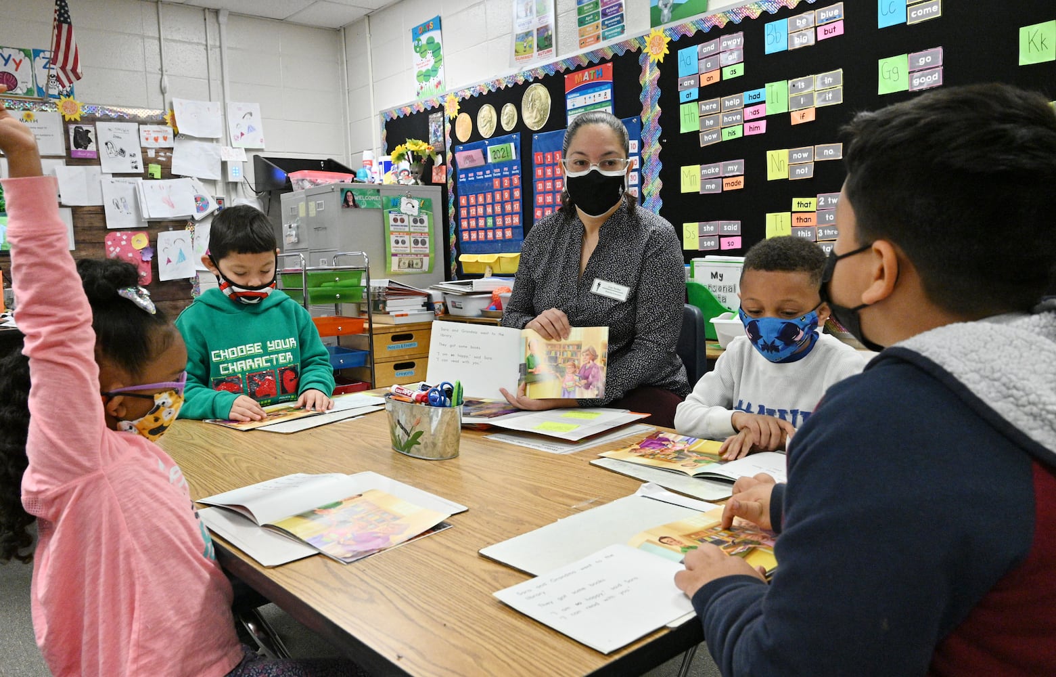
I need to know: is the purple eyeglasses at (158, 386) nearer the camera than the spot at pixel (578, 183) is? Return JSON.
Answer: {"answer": true}
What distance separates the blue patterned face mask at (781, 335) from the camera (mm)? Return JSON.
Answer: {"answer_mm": 1655}
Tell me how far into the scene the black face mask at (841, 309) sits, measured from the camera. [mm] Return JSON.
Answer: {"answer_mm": 978}
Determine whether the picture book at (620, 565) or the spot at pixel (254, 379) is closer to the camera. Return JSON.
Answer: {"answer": "picture book at (620, 565)"}
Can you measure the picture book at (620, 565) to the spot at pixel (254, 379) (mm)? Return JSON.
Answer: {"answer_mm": 1287}
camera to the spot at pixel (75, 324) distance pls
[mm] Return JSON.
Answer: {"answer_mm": 1092}
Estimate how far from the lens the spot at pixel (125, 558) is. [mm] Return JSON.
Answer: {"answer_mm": 1118}
